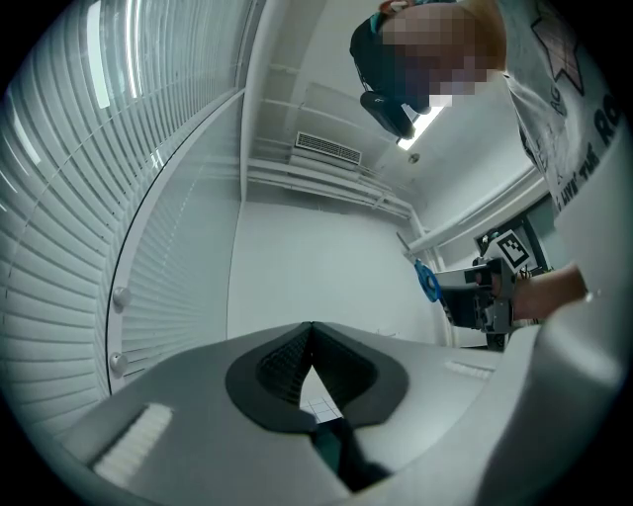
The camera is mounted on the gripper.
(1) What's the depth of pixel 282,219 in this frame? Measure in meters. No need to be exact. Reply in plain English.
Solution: It's 1.9 m away.
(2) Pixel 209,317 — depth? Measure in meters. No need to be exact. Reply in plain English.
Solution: Pixel 209,317 sits about 0.7 m away.
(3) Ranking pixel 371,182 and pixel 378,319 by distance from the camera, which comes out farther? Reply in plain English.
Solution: Pixel 371,182 is the more distant one.
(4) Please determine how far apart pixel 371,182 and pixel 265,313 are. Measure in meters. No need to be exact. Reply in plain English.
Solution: It comes to 2.3 m.
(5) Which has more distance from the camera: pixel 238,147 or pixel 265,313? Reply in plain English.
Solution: Pixel 265,313.
